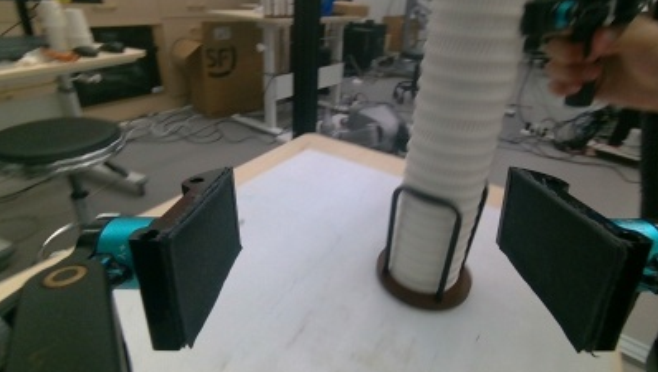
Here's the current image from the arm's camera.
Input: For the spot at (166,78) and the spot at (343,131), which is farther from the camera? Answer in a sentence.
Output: It would be the spot at (166,78).
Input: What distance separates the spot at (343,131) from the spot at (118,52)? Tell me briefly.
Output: Straight line: 1.26 metres.
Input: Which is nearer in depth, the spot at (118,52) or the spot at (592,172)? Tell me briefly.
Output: The spot at (118,52), by the look of it.
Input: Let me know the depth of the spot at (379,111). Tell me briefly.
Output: Roughly 2.17 metres.
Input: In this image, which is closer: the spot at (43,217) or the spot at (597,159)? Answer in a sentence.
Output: The spot at (43,217) is nearer the lens.
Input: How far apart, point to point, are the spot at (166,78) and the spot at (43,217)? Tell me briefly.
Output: Roughly 1.43 metres in a straight line.
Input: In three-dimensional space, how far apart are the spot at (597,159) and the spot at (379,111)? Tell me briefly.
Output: Just about 1.61 metres.
